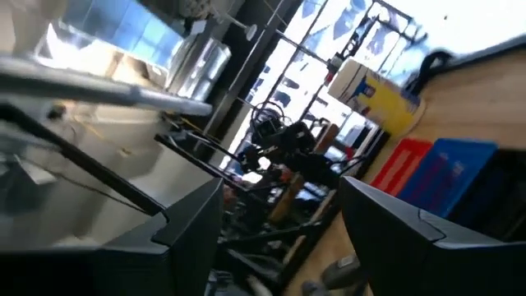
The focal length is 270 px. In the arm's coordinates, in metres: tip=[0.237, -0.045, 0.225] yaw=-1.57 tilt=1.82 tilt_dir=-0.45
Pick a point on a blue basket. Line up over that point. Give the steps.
Blue basket: at (457, 157)
Spot straight below the gripper: below the image
Offset right in the image ≈ 0.176 m
Offset up in the image ≈ 0.264 m
Image right, in the arm's axes = (cos(yaw), sin(yaw)) = (cos(-1.57), sin(-1.57)) = (0.001, -1.000)
Image up, in the arm's axes = (-sin(yaw), cos(yaw)) = (1.000, 0.001)
Move = offset right * image right + offset up * image up = 0.176 * (0.001, -1.000) + 0.264 * (1.000, 0.001) = (0.264, -0.176) m
Target = tip + move = (0.237, -0.045) + (0.264, -0.176) = (0.501, -0.221) m
Length of the move = sqrt(0.264^2 + (-0.176)^2) = 0.317 m
Lined up already (within 0.02 m)? 0.317 >= 0.02, so no
